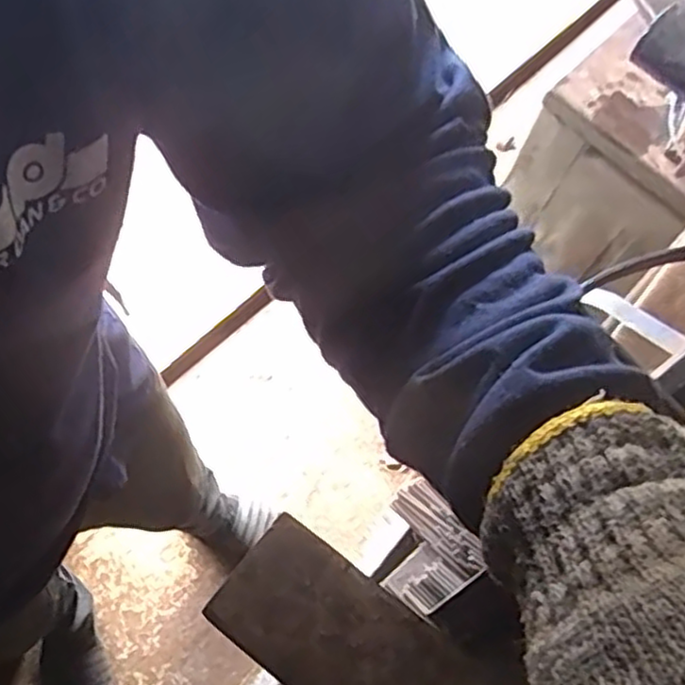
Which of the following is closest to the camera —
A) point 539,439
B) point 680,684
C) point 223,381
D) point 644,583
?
point 680,684

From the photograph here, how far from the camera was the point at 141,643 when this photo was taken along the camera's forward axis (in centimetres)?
112.3

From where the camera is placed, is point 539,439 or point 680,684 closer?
point 680,684

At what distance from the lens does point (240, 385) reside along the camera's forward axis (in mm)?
1385

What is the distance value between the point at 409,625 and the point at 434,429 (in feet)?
0.227

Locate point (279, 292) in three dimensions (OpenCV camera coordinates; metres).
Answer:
(-0.032, -0.022, 0.345)

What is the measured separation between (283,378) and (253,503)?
0.272 metres

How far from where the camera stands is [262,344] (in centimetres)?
141.8

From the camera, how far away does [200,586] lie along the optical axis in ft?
3.864

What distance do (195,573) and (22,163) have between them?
1.089m

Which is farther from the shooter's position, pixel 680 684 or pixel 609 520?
pixel 609 520

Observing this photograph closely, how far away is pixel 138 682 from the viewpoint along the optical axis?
1.087m

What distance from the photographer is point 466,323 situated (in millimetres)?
258

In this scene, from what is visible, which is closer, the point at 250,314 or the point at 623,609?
the point at 623,609

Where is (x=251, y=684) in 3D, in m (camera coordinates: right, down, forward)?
(-0.149, 0.564, 1.078)

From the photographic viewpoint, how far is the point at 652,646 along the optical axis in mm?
157

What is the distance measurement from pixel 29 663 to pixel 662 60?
45.88 inches

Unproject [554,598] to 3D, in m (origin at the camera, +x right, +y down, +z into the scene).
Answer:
(0.055, 0.068, 0.185)

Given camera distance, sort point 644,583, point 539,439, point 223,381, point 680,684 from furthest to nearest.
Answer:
point 223,381 → point 539,439 → point 644,583 → point 680,684

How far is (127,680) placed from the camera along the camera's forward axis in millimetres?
1088

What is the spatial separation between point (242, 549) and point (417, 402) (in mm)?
991

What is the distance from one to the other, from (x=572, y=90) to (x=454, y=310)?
2.970ft

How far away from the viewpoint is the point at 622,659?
0.521 ft
